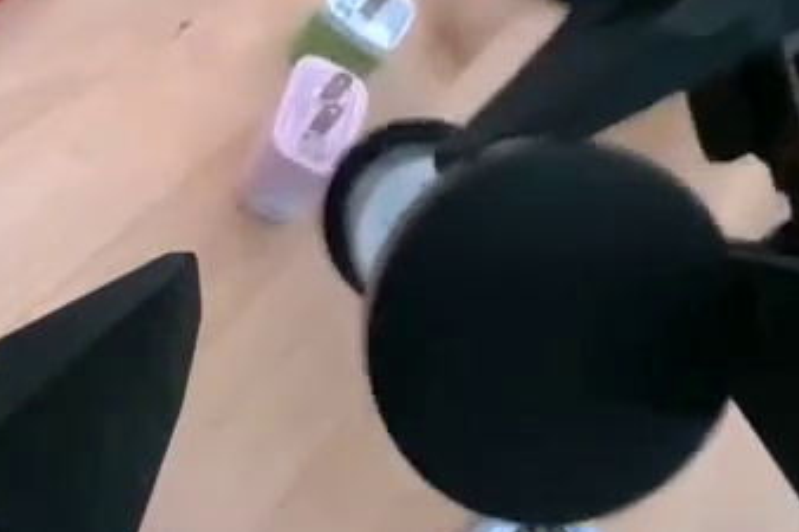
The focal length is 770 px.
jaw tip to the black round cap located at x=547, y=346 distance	0.9 in
